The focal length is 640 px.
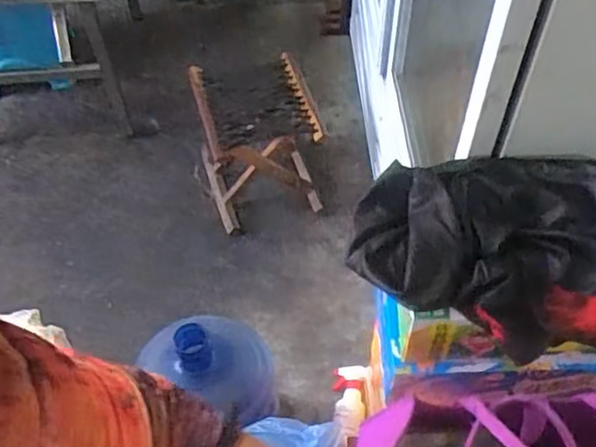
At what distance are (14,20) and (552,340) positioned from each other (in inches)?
57.39

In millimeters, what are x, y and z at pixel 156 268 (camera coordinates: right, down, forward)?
(-358, 119, 1642)

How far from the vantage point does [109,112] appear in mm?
1875

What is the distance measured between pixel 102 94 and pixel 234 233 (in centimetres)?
57.6

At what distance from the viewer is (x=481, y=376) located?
2.712ft

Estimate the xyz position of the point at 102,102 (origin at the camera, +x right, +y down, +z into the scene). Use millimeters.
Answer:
(-549, -333, 1876)

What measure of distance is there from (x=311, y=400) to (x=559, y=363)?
681 mm

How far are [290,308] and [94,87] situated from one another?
2.807 ft

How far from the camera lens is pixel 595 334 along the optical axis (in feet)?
2.258

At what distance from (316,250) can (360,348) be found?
1.002 feet

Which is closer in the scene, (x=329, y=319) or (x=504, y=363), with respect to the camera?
(x=504, y=363)

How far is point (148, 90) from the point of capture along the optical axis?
1994mm

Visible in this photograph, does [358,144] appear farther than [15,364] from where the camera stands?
Yes

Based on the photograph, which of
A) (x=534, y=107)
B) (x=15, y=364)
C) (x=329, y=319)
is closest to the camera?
(x=15, y=364)

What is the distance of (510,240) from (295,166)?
1093 millimetres

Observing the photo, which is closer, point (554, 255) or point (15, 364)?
point (15, 364)

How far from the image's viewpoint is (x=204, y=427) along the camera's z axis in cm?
35.1

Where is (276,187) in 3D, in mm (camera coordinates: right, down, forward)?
(-58, -93, 1795)

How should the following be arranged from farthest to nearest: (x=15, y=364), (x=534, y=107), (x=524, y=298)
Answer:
(x=534, y=107) → (x=524, y=298) → (x=15, y=364)

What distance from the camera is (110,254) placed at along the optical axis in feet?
5.439

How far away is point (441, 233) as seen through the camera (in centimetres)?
73.3

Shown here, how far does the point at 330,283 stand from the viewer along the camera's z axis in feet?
5.272

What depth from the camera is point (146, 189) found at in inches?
68.71
